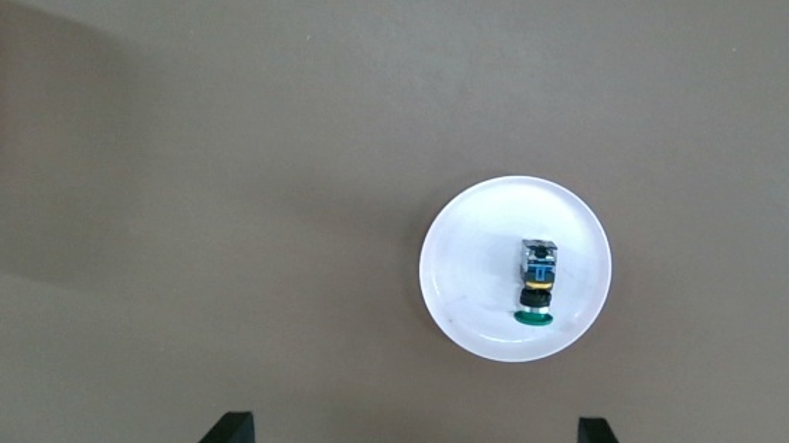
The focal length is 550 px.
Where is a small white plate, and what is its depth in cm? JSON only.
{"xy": [474, 240], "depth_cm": 54.4}
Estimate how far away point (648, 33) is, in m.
0.516
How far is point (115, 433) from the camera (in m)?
0.581
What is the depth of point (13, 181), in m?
0.535
